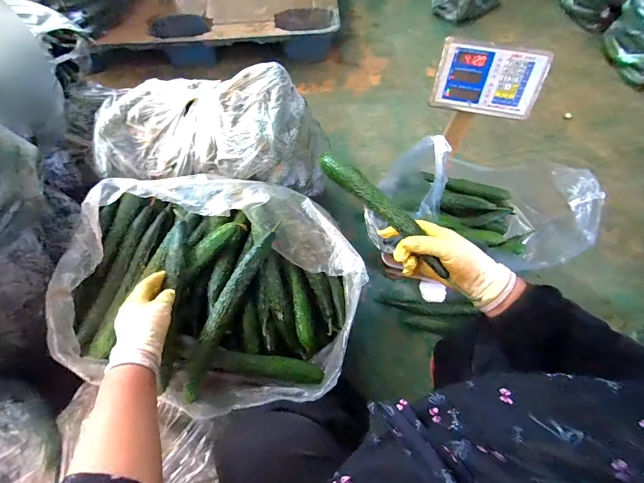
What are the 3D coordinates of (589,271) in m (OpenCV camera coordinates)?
(0.823, 0.091, 0.935)

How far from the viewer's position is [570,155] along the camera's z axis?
43.98 inches

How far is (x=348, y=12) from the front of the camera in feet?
4.46

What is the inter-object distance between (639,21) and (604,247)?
2.697ft

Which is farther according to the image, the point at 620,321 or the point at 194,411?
the point at 620,321

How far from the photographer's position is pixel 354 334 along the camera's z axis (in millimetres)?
835

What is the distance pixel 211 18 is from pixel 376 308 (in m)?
1.24

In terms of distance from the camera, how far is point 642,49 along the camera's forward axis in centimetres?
108.1

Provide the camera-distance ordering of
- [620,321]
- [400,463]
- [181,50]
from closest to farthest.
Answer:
[400,463] < [620,321] < [181,50]

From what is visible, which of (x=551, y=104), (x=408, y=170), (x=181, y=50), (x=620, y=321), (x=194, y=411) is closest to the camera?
(x=194, y=411)

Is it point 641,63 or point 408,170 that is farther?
point 641,63

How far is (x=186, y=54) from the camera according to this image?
125.3cm

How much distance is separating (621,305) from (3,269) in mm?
1560

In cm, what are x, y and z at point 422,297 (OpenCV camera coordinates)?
(28.6, 16.1, 86.8)

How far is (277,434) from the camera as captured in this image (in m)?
0.40

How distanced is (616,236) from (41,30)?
163.5 cm

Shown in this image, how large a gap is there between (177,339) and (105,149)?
0.43m

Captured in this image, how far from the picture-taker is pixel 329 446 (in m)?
0.42

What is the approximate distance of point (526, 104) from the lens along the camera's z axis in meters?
0.72

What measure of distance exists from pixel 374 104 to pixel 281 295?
98.9 cm

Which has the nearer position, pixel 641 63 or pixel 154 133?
pixel 154 133

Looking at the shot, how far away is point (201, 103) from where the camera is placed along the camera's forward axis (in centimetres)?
70.6

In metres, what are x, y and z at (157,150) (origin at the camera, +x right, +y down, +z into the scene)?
(-0.357, -0.197, 0.659)
